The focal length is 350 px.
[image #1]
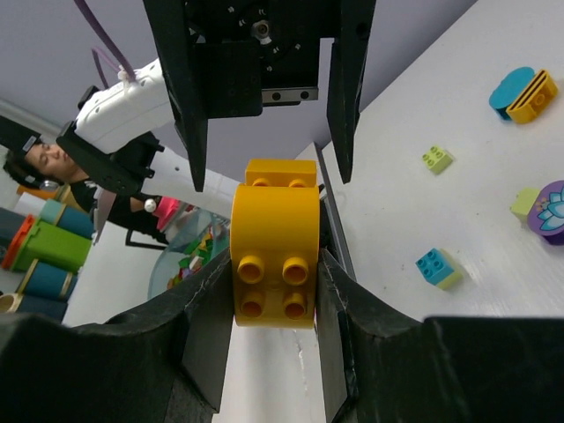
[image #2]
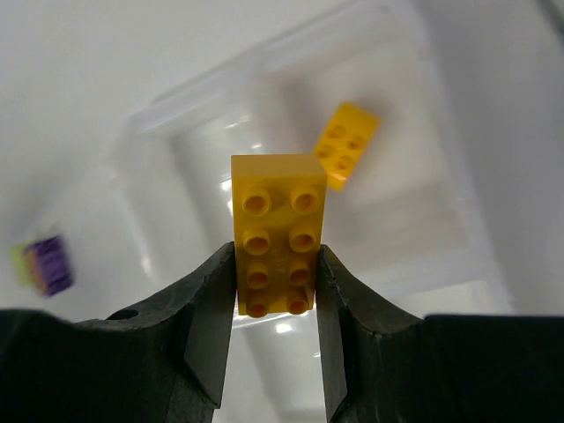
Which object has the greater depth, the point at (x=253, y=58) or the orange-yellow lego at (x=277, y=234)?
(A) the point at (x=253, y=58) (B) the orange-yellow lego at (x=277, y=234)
(A)
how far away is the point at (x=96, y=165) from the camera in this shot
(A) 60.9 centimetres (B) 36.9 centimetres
(B)
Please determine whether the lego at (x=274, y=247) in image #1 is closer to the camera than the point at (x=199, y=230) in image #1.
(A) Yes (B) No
(A)
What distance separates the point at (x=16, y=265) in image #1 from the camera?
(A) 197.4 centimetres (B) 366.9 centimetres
(A)
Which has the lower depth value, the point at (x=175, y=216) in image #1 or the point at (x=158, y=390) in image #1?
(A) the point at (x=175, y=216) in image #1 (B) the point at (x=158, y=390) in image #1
(B)
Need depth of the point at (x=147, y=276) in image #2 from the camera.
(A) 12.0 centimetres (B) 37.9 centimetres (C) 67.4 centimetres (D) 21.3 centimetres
(B)
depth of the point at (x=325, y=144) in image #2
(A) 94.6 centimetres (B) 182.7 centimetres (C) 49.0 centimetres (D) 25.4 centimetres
(D)
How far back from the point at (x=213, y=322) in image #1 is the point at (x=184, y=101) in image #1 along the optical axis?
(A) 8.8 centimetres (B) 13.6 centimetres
(A)
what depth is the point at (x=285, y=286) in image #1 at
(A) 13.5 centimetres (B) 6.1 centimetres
(A)
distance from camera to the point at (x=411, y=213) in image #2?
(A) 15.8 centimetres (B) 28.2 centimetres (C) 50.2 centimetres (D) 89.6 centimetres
(B)
